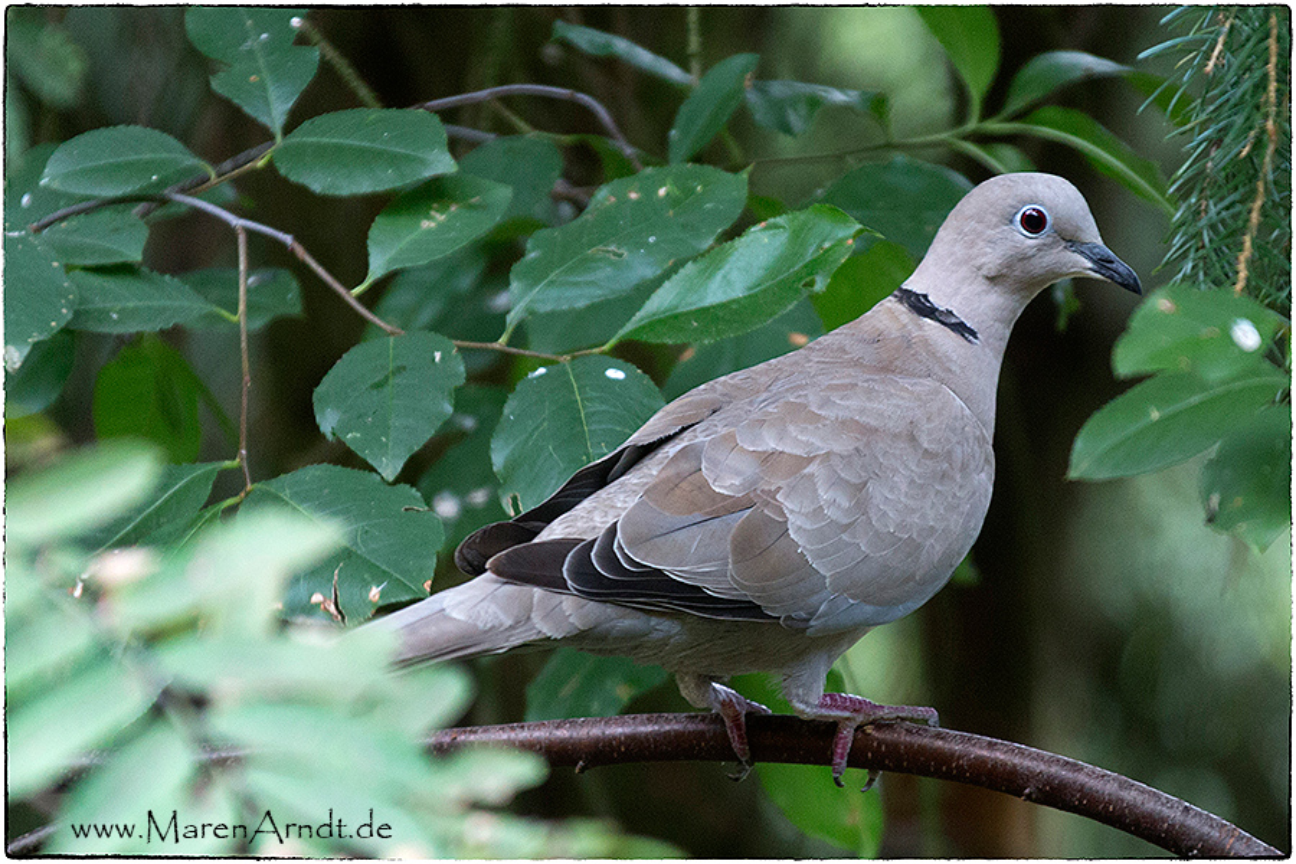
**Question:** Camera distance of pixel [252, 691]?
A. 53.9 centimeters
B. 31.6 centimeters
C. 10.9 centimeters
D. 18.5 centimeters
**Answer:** B

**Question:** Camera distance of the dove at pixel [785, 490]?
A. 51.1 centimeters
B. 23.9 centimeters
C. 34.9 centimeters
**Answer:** A

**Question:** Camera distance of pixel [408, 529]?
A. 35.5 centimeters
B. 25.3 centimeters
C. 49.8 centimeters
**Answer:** C

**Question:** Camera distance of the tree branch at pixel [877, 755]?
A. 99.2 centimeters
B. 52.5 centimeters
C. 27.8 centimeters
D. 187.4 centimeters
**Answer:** B

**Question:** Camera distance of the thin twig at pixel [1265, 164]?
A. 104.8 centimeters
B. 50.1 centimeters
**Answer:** B

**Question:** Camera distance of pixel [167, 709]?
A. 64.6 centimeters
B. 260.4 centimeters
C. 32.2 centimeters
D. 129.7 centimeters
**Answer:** C

